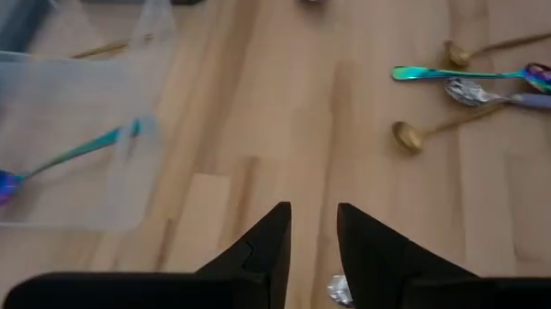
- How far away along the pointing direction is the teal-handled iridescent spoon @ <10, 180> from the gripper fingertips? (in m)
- 0.155 m
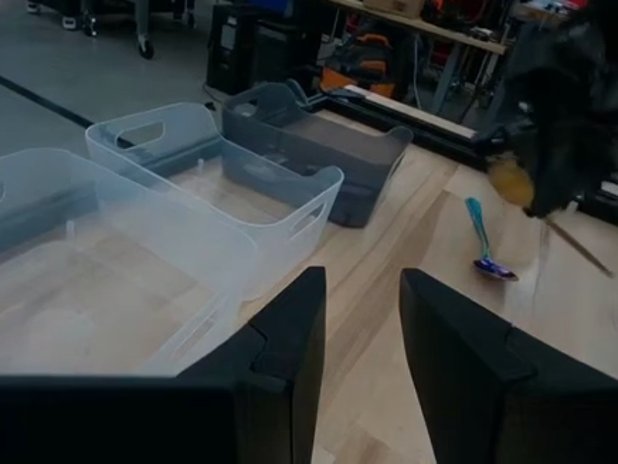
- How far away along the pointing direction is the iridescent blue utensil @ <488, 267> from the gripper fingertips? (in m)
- 0.321 m
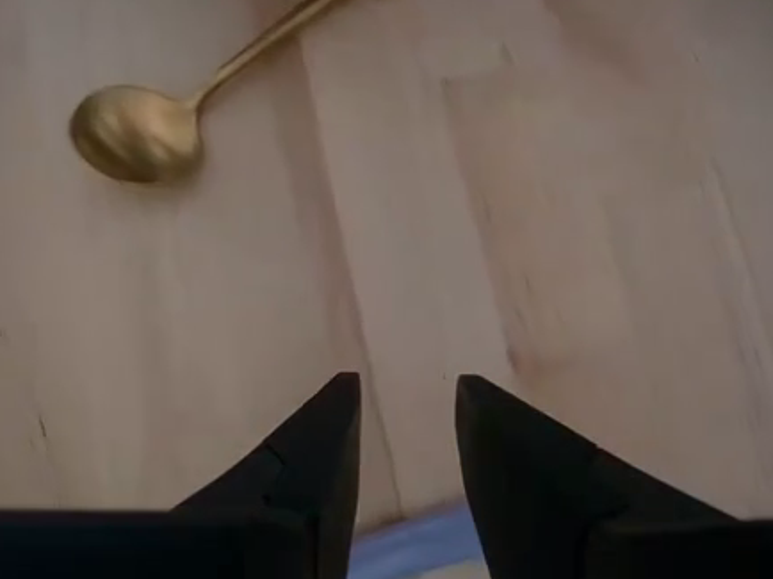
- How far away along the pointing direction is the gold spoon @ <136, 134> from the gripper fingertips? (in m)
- 0.093 m
